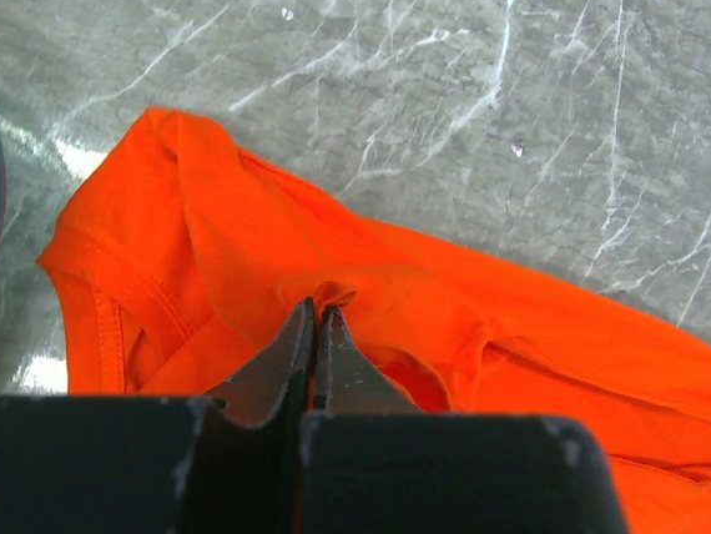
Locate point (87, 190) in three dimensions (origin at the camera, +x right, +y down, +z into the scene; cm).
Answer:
(-12.8, -3.7, 22.7)

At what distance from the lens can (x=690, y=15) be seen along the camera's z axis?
39.6 centimetres

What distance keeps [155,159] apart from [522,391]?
10.73 inches

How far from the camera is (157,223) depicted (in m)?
0.24

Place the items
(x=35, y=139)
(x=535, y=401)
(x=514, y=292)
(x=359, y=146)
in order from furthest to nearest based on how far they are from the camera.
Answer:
(x=535, y=401), (x=514, y=292), (x=359, y=146), (x=35, y=139)

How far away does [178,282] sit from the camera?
0.24 metres

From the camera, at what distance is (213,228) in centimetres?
23.3

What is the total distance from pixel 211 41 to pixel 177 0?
0.087 ft

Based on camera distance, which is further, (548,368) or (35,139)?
(548,368)

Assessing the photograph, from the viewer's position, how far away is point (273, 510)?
6.4 cm

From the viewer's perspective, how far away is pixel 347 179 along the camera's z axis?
0.29 m

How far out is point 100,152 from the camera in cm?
24.4

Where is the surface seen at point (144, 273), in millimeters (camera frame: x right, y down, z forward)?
(-102, 3, 233)

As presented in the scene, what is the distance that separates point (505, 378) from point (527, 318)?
0.04m

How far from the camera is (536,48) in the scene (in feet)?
1.12

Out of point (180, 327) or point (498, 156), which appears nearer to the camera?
point (180, 327)

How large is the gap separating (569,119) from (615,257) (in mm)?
112

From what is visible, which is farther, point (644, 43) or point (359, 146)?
point (644, 43)

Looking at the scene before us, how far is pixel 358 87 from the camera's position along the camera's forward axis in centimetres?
29.4

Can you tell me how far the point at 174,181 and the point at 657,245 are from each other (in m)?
0.37

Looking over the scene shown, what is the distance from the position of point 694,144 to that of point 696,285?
0.12 m

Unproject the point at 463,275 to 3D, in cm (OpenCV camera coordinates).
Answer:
(6.6, 0.5, 30.4)

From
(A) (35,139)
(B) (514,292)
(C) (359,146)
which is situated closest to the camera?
(A) (35,139)
